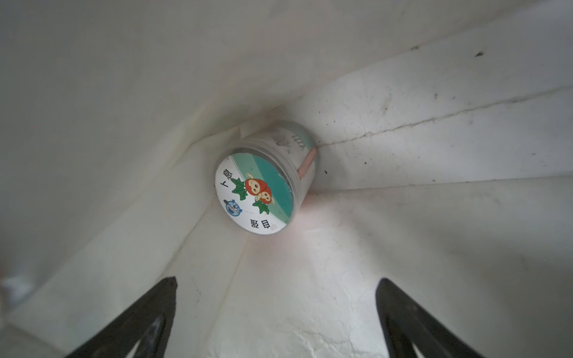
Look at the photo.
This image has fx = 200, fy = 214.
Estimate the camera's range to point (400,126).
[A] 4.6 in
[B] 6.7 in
B
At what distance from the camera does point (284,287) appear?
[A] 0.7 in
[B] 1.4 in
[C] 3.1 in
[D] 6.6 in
D
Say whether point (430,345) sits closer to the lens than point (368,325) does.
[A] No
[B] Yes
B
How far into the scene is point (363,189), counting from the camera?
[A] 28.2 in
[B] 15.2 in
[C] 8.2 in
C
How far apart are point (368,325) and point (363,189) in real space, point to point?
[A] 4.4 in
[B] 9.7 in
A
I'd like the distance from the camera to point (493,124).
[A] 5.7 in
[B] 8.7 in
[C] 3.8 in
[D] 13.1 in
A
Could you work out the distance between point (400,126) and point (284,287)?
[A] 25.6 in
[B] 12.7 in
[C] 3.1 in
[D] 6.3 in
D
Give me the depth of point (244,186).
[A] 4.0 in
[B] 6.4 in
B
